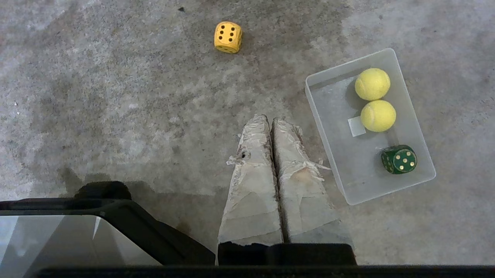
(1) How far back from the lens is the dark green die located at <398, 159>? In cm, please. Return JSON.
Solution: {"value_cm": 49.9}
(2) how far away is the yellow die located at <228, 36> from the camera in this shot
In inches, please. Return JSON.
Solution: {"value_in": 20.2}
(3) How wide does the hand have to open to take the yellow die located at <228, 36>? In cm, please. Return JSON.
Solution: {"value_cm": 5.6}
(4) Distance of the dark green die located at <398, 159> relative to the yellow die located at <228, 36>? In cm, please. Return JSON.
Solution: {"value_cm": 42.9}
